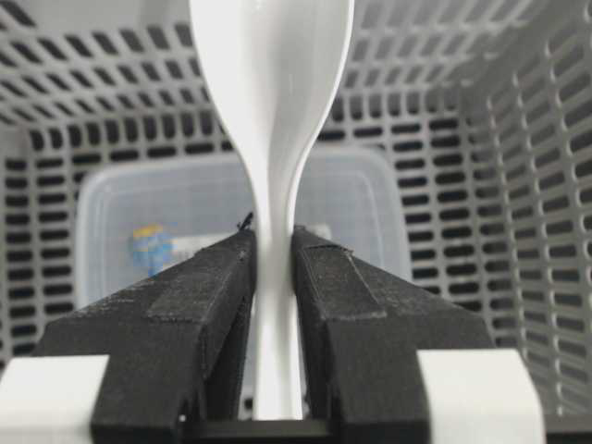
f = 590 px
Operator: Range to pixel 445,233? Use cm.
Robot: 47.3 cm
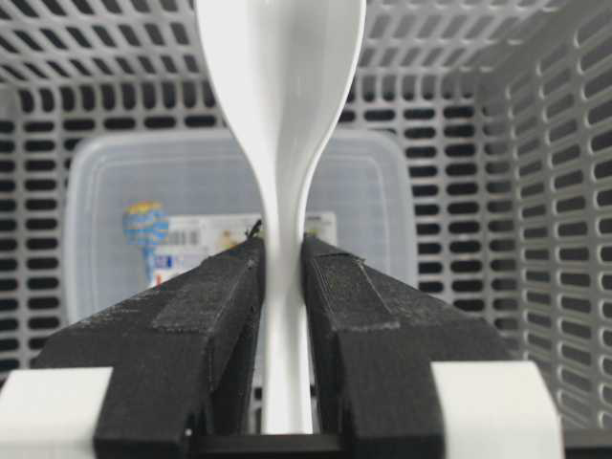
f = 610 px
Operator: Range to pixel 581,93? Use cm.
Robot: 35.9 cm
